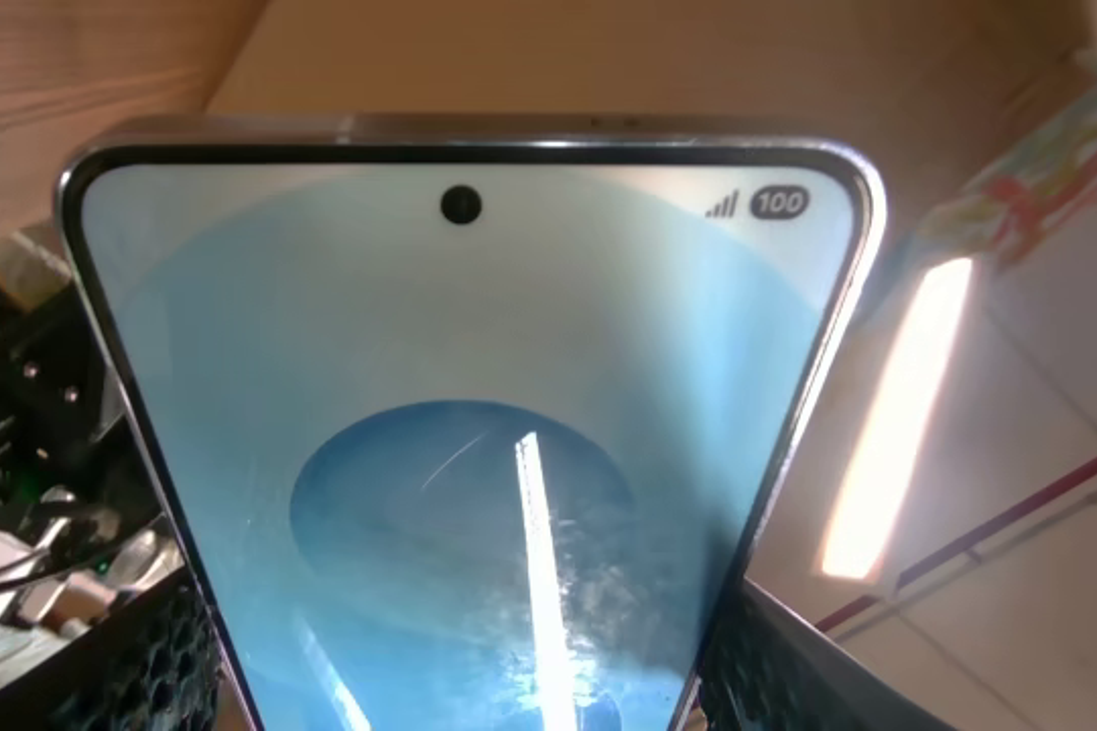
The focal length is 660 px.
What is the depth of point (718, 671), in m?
0.08
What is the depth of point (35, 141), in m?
0.55
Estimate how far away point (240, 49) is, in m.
0.82
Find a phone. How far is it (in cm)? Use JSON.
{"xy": [468, 327], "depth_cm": 6.3}
